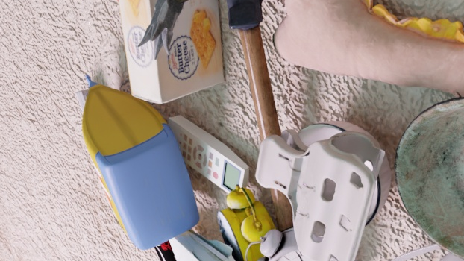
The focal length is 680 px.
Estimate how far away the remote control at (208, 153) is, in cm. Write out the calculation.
Edges: (167, 123), (247, 182)
Actual size across the view ≈ 12.6 cm
Size in the image = √((247 - 167)² + (182 - 123)²) = 99 px
Distance from the camera = focal length × actual size / size in the image = 680 × 12.6 / 99 = 86.5 cm
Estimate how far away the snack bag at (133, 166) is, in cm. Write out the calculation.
Edges: (95, 83), (164, 242)
Actual size across the view ≈ 23.0 cm
Size in the image = √((164 - 95)² + (242 - 83)²) = 173 px
Distance from the camera = focal length × actual size / size in the image = 680 × 23.0 / 173 = 90.4 cm
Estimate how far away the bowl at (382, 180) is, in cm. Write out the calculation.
Edges: (304, 127), (376, 215)
Actual size across the view ≈ 11.7 cm
Size in the image = √((376 - 304)² + (215 - 127)²) = 114 px
Distance from the camera = focal length × actual size / size in the image = 680 × 11.7 / 114 = 69.8 cm
